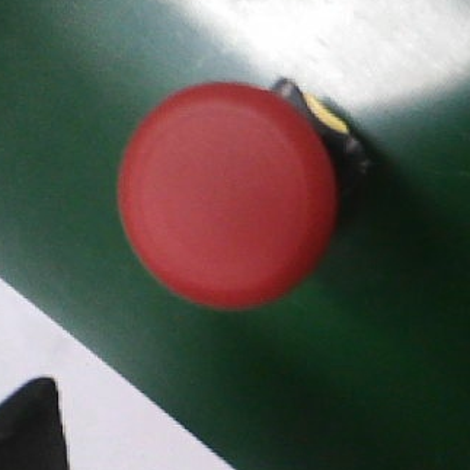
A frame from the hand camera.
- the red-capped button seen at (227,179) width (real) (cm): 3.5
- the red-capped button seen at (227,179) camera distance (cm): 11.1
